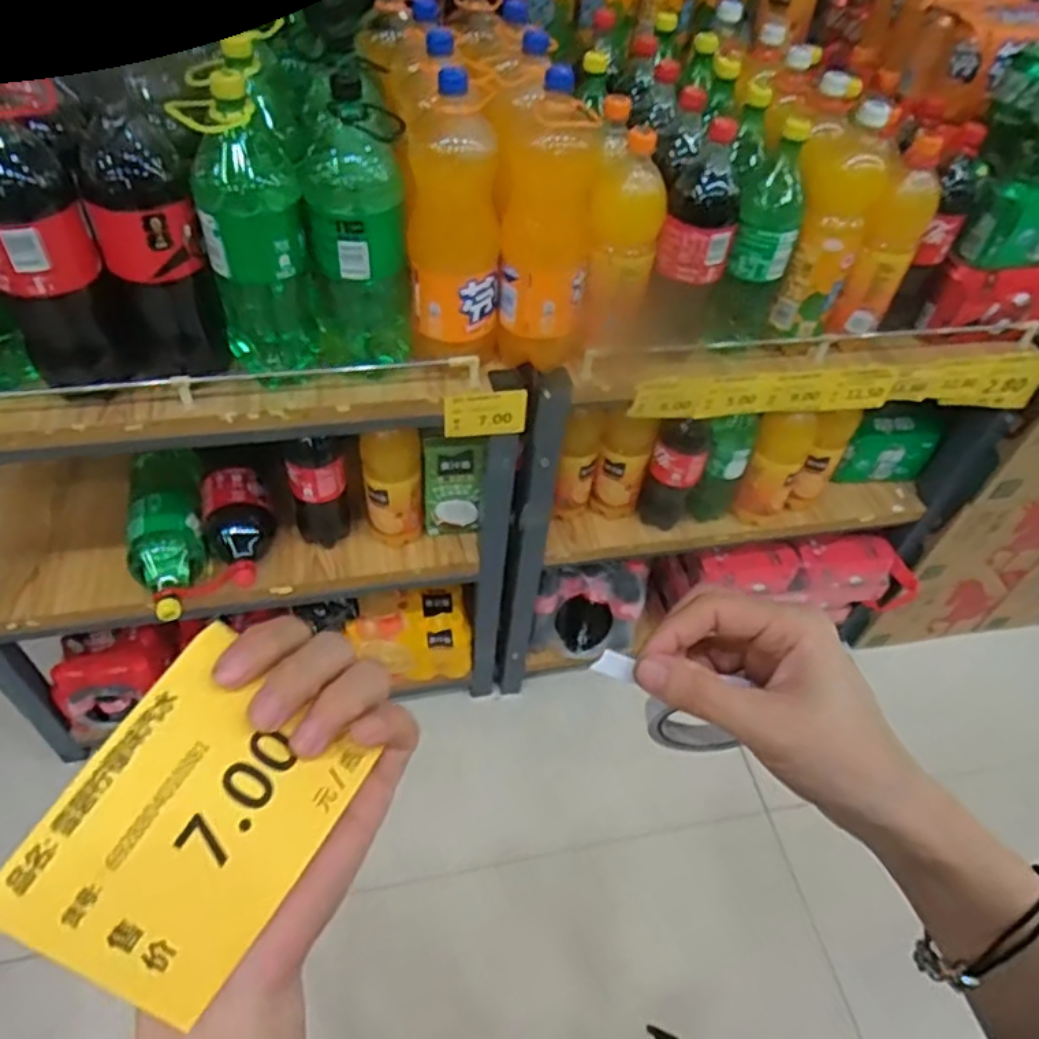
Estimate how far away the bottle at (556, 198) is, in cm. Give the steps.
Endpoints: (560, 62), (526, 363)
Physical span ≈ 35.9 cm
Span in pixels = √((560 - 526)² + (363 - 62)²) = 303 px
Focal length ≈ 760 px
Distance from the camera = focal length × physical span / span in pixels = 760 × 35.9 / 303 = 90.0 cm
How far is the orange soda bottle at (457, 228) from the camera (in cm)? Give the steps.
Endpoints: (452, 64), (452, 356)
Physical span ≈ 33.4 cm
Span in pixels = 356 - 64 = 292 px
Distance from the camera = focal length × physical span / span in pixels = 760 × 33.4 / 292 = 86.9 cm
